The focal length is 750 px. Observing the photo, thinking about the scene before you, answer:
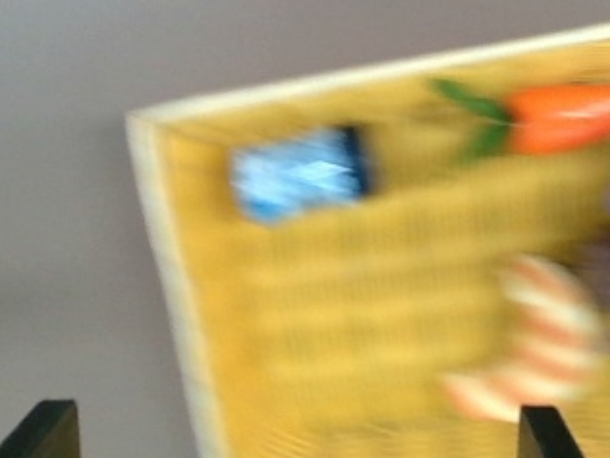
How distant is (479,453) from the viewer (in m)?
0.50

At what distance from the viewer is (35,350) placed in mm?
536

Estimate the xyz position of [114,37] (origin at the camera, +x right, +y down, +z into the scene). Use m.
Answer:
(-0.119, -0.120, 0.468)

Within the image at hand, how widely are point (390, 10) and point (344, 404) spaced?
268 mm

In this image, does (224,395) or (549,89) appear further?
(224,395)

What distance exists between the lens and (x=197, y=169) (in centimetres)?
45.2

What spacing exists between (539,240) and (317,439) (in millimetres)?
205

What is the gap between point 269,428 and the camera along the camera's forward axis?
1.730 feet

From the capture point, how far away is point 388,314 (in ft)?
1.67

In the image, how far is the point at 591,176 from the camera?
0.47 m

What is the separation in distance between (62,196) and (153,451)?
0.19 metres

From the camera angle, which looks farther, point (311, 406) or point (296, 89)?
point (311, 406)

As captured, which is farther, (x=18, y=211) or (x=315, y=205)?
(x=18, y=211)

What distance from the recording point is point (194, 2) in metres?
0.46

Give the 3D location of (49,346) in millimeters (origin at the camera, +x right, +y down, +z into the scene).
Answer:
(-174, 79, 534)

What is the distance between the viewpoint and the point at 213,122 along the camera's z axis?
0.43 m

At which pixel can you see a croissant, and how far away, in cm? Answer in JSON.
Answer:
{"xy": [545, 339], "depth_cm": 47.3}

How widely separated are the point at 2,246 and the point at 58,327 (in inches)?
2.62
